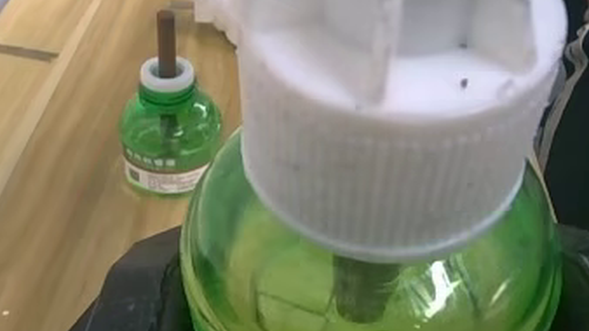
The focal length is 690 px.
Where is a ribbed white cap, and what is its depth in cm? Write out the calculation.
Pixel: (398, 105)
Endpoints: (246, 13), (563, 13)
Apparent size = 563 - 246 = 317 px
Physical size: about 2.7 cm
Distance from the camera = focal length * physical size / apparent size = 690 * 2.7 / 317 = 5.9 cm
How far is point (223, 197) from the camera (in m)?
0.07
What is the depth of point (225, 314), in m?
0.07
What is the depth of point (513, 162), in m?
0.06
